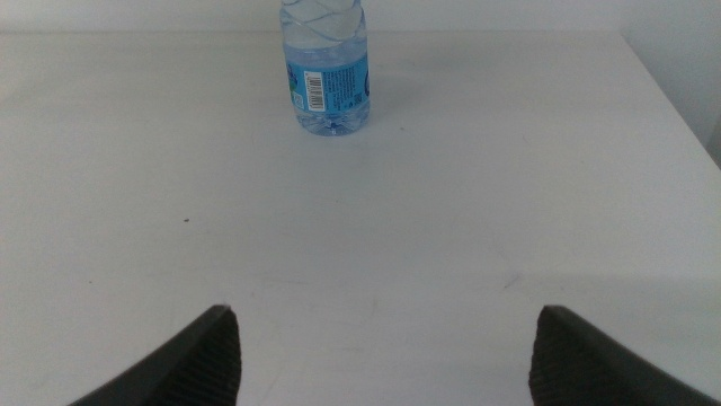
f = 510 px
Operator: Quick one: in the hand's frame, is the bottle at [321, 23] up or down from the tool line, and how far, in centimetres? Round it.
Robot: 6 cm up
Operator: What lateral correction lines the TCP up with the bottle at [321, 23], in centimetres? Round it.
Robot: 4 cm to the left
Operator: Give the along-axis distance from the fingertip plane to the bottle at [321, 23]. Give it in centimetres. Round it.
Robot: 29 cm
